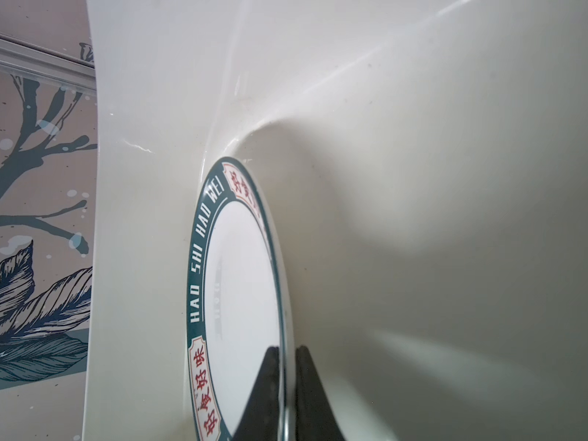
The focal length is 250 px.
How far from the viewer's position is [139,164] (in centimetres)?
19.0

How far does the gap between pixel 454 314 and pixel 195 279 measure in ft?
0.659

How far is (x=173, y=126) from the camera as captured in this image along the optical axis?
17.3cm

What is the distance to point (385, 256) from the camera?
8.1 cm

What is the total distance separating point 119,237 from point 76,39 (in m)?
0.387

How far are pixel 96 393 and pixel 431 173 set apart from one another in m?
0.278

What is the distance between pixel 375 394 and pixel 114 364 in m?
0.225

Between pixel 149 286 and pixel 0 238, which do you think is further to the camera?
pixel 0 238

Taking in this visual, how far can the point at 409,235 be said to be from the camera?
2.91 inches

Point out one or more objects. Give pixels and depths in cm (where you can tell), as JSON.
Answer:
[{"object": "plastic bin", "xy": [431, 191], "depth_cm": 6.8}, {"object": "dark lettered rim band", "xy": [196, 287]}]

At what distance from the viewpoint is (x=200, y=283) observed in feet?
0.695

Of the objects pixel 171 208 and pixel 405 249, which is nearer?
pixel 405 249

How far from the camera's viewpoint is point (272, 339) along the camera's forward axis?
0.118 m

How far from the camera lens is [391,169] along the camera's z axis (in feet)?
0.246

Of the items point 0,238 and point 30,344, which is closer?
point 0,238

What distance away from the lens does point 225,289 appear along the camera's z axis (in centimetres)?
17.7

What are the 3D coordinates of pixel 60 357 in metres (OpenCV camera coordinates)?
(-0.460, 0.251, 0.474)

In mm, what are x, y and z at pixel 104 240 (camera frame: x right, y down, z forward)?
(-153, 15, 194)
